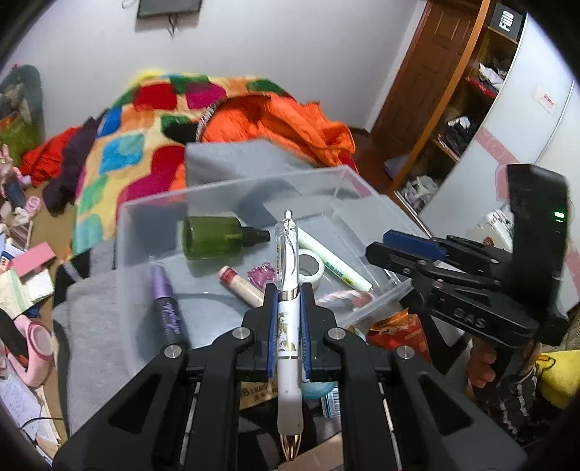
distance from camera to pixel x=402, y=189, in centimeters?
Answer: ~147.3cm
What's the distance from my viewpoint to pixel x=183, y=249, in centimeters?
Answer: ~19.9cm
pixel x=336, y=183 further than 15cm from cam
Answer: yes
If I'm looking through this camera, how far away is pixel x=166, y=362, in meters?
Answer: ~0.056m
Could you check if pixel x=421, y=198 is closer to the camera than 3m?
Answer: yes
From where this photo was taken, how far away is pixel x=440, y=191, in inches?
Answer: ~45.4in
